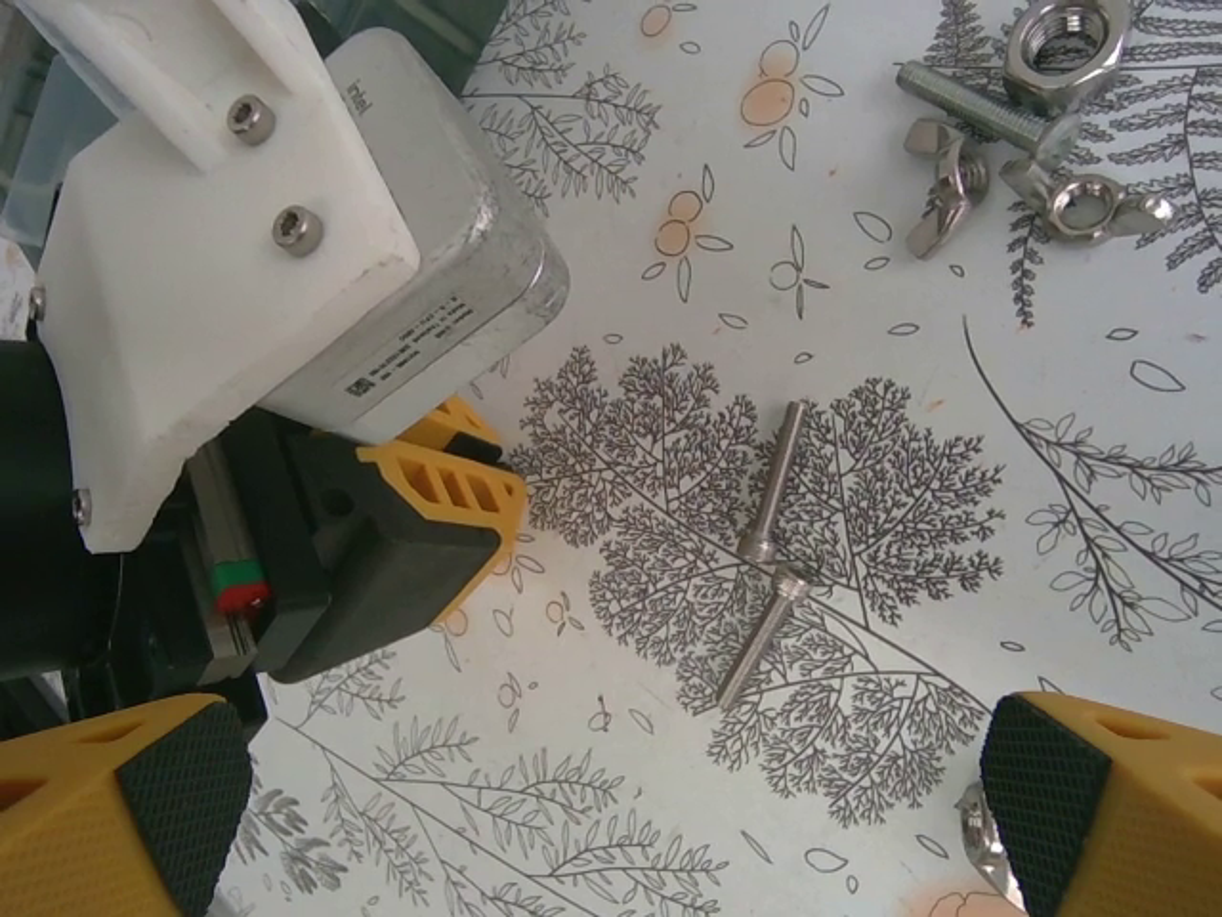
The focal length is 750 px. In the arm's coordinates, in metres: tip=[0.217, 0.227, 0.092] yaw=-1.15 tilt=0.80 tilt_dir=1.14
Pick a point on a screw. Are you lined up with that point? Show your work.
Screw: at (1051, 142)
Going straight down, the gripper lands at: (825, 653)
Gap right in the image ≈ 0.049 m
Gap up in the image ≈ 0.094 m
Image right, in the arm's axes = (cos(yaw), sin(yaw)) = (cos(-1.15), sin(-1.15)) = (0.408, -0.913)
Image up, in the arm's axes = (-sin(yaw), cos(yaw)) = (0.913, 0.408)
Move = gap right * image right + gap up * image up = 0.049 * (0.408, -0.913) + 0.094 * (0.913, 0.408) = (0.106, -0.006) m
New position = tip + move = (0.217, 0.227) + (0.106, -0.006) = (0.323, 0.221) m
Length of the move = sqrt(0.106^2 + (-0.006)^2) = 0.106 m
Lined up (within 0.02 m)? 0.106 >= 0.02, so no
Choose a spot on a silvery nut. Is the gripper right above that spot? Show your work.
Silvery nut: at (1041, 90)
Going straight down, the gripper lands at: (825, 653)
Gap right in the image ≈ 0.047 m
Gap up in the image ≈ 0.104 m
Image right, in the arm's axes = (cos(yaw), sin(yaw)) = (cos(-1.15), sin(-1.15)) = (0.408, -0.913)
Image up, in the arm's axes = (-sin(yaw), cos(yaw)) = (0.913, 0.408)
Move = gap right * image right + gap up * image up = 0.047 * (0.408, -0.913) + 0.104 * (0.913, 0.408) = (0.114, 0.000) m
New position = tip + move = (0.217, 0.227) + (0.114, 0.000) = (0.331, 0.227) m
Length of the move = sqrt(0.114^2 + 0.000^2) = 0.114 m
Lined up (within 0.02 m)? 0.114 >= 0.02, so no
